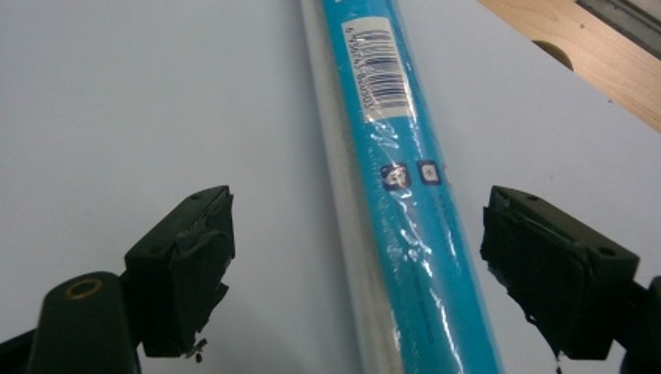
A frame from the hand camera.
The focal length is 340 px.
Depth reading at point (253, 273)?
18.2 centimeters.
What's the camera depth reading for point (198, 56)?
22.7 centimeters.
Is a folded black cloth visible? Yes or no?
No.
